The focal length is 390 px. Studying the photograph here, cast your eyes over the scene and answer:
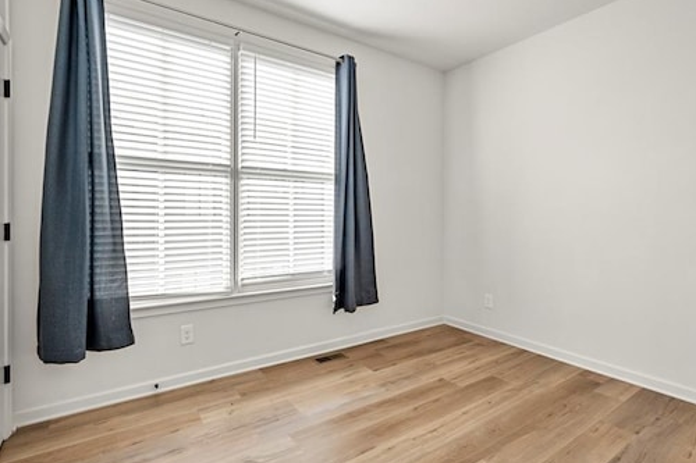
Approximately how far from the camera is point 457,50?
354cm

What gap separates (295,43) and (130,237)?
6.15 ft

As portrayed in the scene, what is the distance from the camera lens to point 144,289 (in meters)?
2.48

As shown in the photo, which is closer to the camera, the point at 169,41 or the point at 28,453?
the point at 28,453

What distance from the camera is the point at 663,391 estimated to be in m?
2.52

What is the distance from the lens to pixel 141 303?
2.48 meters

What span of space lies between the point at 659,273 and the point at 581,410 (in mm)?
1067

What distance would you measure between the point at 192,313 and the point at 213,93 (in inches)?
59.3

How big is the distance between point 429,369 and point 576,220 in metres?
1.61

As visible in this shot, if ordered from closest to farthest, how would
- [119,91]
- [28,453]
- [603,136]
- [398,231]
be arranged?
[28,453] → [119,91] → [603,136] → [398,231]

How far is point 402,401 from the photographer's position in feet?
8.02

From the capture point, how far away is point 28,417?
2173mm

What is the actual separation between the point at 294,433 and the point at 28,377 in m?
1.48

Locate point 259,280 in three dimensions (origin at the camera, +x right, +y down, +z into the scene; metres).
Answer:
(-0.66, 0.36, 2.93)

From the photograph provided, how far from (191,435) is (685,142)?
3.37 meters

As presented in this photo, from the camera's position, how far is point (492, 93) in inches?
141

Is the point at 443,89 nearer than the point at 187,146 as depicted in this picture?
No

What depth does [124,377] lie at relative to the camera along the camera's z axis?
2446 mm

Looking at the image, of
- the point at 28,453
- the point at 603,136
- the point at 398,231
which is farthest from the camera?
the point at 398,231

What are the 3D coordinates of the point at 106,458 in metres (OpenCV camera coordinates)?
(-1.14, 1.07, 1.89)

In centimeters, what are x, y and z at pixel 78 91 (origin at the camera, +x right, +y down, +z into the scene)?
(-147, -77, 213)

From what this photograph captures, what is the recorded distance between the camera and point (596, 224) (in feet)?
9.39

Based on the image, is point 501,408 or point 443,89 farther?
point 443,89
